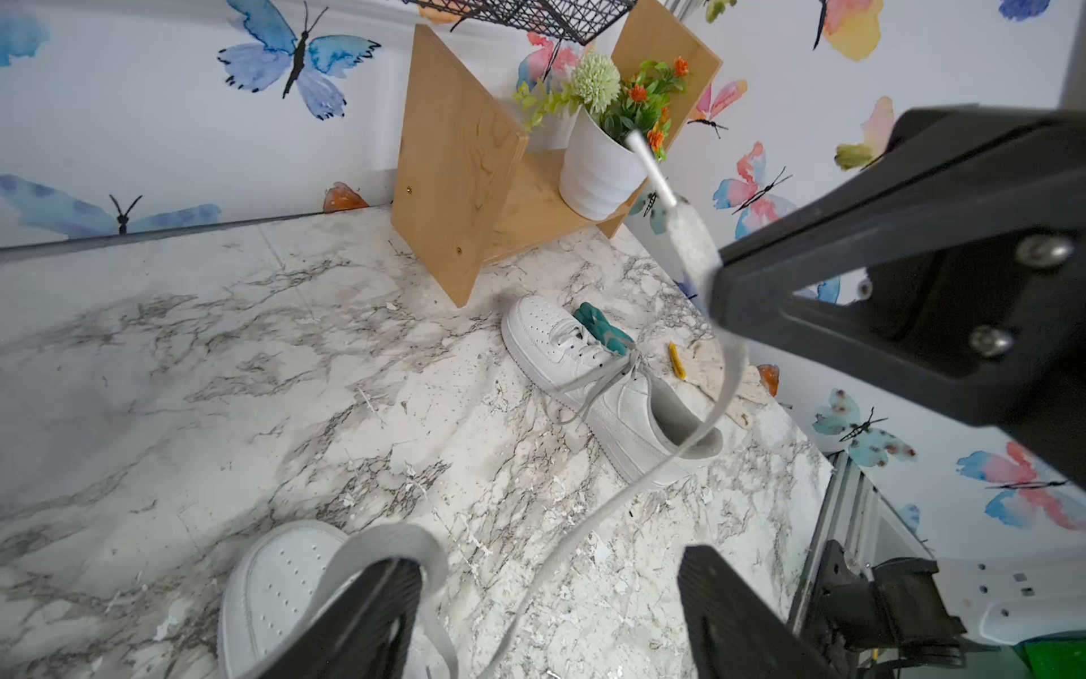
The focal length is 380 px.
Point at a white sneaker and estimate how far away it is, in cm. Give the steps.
Location: (639, 418)
Edges: (522, 299), (668, 455)
Apparent span = sqrt((668 - 522)^2 + (455 - 299)^2) = 214 px
Real span ≈ 23.6 cm
Distance from the camera = focal length * real span / apparent span = 380 * 23.6 / 214 = 41.9 cm
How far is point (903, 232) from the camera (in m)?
0.082
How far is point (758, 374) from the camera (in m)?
0.710
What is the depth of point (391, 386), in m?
0.394
